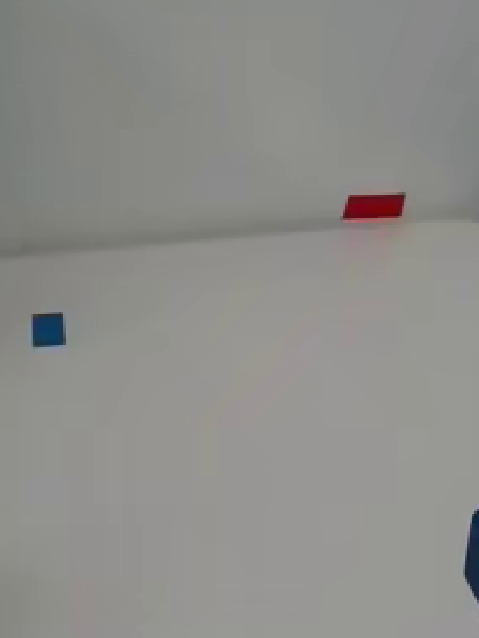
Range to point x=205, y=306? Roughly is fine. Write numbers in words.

twenty-two inches

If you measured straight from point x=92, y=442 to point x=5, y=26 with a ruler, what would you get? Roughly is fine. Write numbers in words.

eleven inches

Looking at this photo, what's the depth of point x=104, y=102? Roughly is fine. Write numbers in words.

twenty-three inches

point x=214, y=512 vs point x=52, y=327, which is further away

point x=52, y=327

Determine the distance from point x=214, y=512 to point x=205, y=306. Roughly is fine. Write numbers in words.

seven inches

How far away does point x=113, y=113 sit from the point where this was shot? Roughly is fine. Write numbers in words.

twenty-three inches

